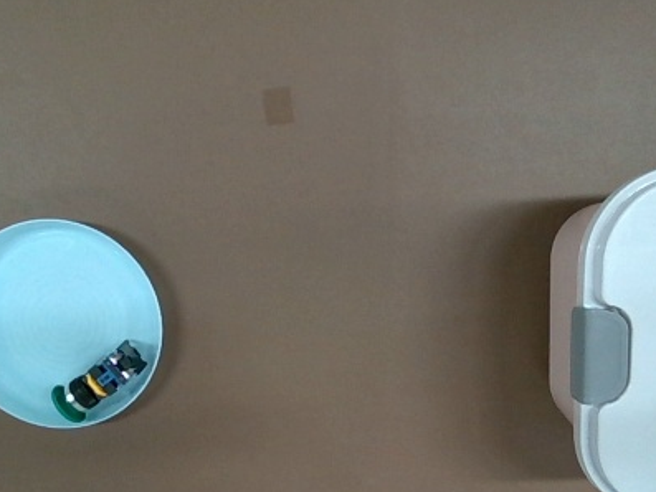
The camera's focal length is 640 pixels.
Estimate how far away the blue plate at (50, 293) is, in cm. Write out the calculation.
Actual span ≈ 18.3 cm
Opposite edges: (56, 220), (56, 426)
Apparent span = 426 − 220 = 206 px
Distance = focal length × actual span ÷ apparent span = 640 × 18.3 ÷ 206 = 56.9 cm
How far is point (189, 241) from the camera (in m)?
0.558
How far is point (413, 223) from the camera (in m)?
0.554
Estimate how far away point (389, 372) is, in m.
0.577
